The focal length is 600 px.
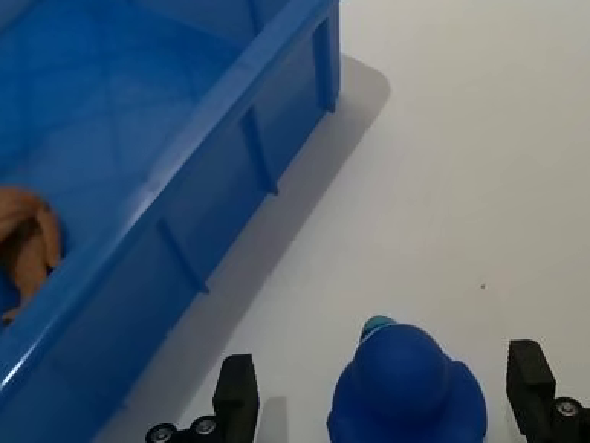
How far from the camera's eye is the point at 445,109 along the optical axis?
257 millimetres

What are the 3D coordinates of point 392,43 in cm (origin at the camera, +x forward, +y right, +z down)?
(28.0, 4.6, -8.4)

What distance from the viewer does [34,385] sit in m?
0.157

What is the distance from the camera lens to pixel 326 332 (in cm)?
21.1

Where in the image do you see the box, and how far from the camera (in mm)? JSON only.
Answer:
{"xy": [107, 77], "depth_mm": 277}

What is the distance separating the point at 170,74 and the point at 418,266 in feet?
0.463

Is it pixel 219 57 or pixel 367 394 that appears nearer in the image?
pixel 367 394

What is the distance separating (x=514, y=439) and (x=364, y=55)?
17.7 cm

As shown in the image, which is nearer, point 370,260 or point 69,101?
point 370,260

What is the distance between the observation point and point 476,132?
0.819ft

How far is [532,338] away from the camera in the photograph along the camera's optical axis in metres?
0.202

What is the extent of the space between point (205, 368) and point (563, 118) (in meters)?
0.179

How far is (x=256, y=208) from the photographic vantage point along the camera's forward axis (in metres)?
0.236

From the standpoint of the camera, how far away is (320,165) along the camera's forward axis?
0.812ft

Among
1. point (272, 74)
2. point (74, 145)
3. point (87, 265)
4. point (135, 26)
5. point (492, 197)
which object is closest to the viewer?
point (87, 265)

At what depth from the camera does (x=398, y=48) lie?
0.913ft

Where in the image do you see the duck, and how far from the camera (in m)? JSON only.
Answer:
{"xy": [405, 407], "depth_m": 0.156}

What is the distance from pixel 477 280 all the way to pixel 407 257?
0.089 feet

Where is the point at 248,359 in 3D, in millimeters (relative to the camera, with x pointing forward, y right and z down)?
(169, -12, 38)
